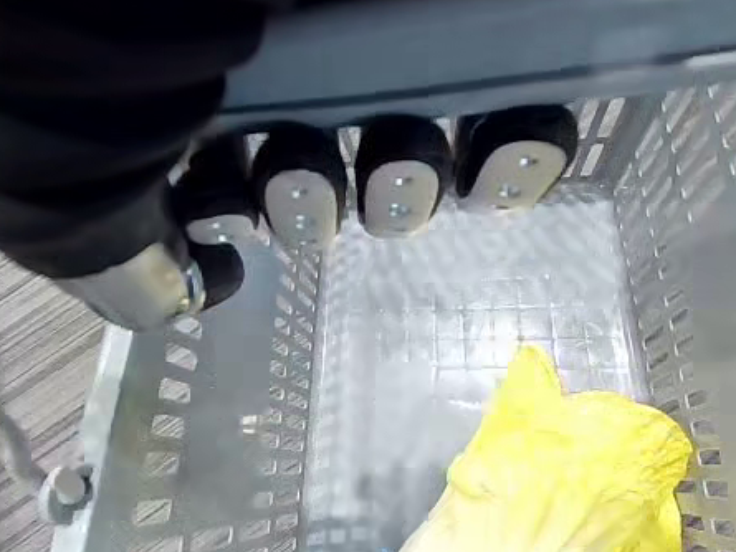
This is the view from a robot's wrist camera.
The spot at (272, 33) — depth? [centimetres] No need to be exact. Approximately 7 centimetres
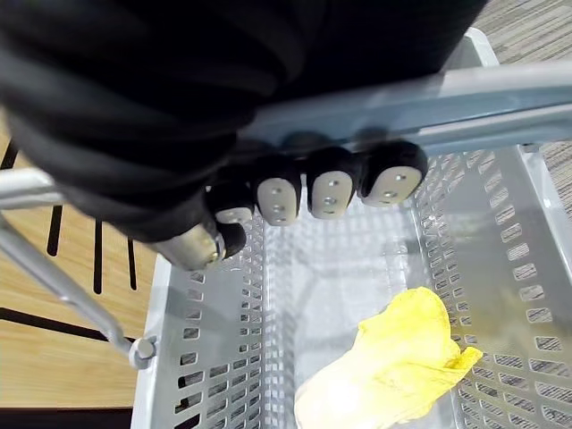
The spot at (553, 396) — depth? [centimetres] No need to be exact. Approximately 16 centimetres
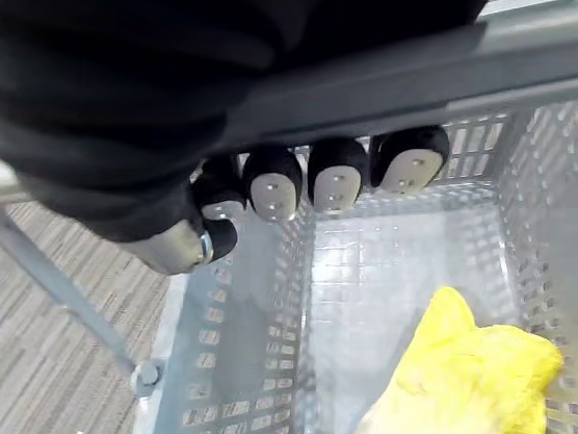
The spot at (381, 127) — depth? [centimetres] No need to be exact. Approximately 8 centimetres
